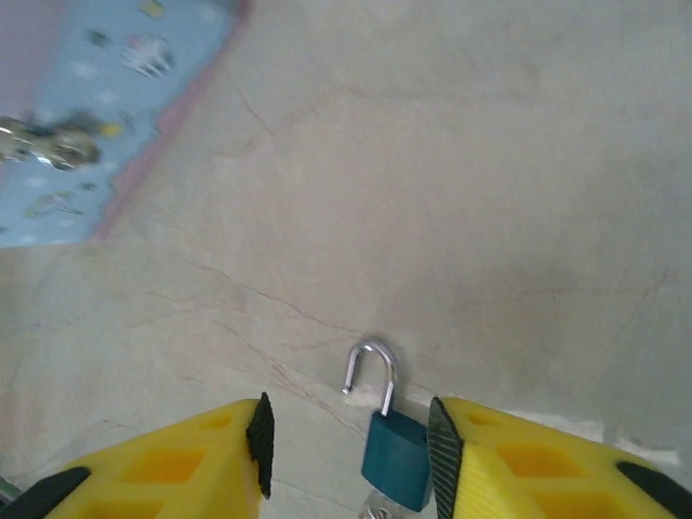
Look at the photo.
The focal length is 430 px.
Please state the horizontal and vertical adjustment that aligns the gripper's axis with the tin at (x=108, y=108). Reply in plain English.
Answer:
Move 9.2 centimetres to the left and 5.3 centimetres up.
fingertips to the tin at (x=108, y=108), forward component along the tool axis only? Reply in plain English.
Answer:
10.5 centimetres along the approach axis.
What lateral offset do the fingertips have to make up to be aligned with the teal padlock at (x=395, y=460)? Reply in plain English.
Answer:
Looks like 1.6 centimetres to the right.
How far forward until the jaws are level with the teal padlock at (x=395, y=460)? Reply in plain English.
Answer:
2.6 centimetres along the approach axis.
